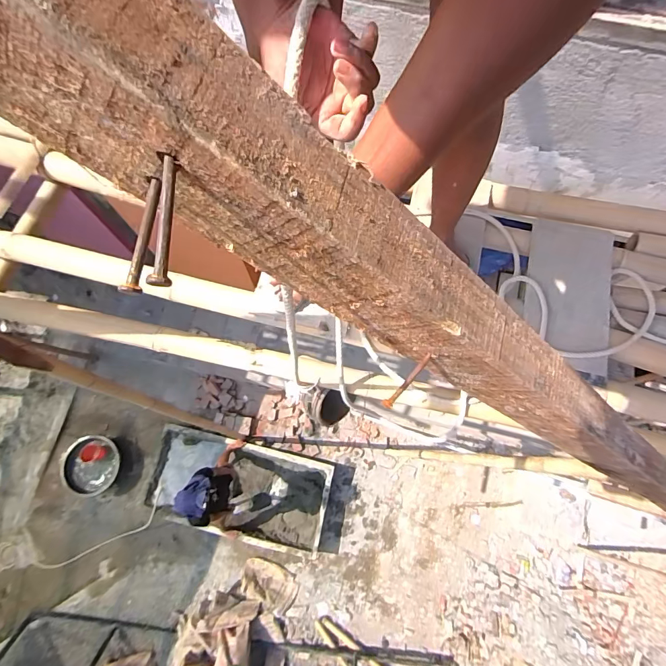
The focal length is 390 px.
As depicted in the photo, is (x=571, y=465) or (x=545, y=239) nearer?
(x=545, y=239)

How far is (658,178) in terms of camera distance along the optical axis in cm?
118.0

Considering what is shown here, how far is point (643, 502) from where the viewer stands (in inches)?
38.53

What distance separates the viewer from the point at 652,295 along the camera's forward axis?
3.369 feet

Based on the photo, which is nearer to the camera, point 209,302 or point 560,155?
point 209,302

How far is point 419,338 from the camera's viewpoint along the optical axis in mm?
215

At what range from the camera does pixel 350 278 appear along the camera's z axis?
16.9 cm

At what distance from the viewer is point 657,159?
1118mm

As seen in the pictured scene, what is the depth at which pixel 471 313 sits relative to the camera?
0.666 ft

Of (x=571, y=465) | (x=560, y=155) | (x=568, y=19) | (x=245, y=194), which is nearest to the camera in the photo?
(x=245, y=194)

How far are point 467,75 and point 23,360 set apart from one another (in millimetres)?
1429

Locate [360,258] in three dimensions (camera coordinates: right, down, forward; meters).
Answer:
(0.011, -0.029, 0.153)

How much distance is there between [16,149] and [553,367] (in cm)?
168.5

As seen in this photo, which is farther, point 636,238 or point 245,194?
point 636,238

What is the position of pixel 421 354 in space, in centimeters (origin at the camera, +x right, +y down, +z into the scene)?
(5.5, 1.3, 24.1)

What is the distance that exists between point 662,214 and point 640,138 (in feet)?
0.71

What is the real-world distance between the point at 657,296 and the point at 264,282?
1029 mm

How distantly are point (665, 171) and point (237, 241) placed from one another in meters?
1.48

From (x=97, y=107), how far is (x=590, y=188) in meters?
1.52

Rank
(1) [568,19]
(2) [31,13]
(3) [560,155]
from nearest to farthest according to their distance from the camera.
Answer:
(2) [31,13] → (1) [568,19] → (3) [560,155]

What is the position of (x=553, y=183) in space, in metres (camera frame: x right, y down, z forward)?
(0.735, -0.498, 1.299)

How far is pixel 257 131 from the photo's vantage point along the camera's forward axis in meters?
0.12

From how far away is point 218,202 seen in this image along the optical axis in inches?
5.49
